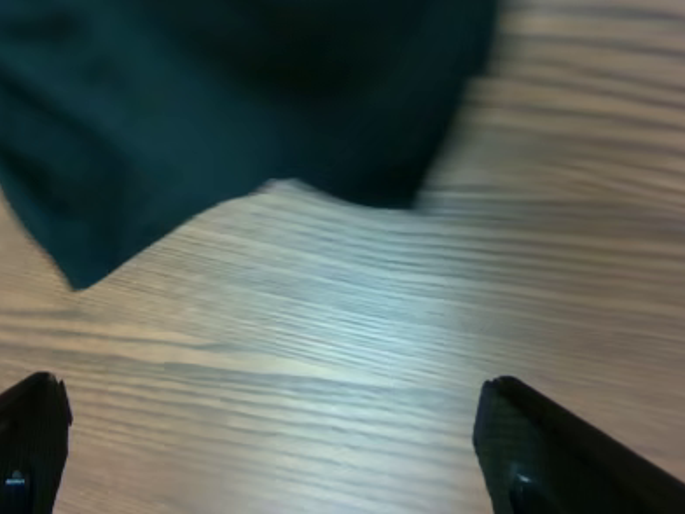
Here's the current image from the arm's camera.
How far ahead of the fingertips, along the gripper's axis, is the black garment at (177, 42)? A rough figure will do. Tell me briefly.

Approx. 5 inches.

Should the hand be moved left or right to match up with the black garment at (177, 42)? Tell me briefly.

Should be left.

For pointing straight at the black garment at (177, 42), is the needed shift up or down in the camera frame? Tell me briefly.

Move up in the image.

